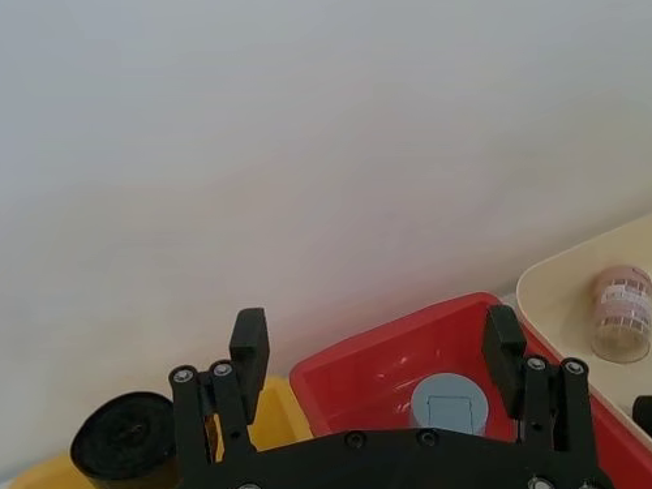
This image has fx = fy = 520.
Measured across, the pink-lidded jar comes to 5.0 cm.
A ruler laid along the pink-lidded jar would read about 9.6 cm.
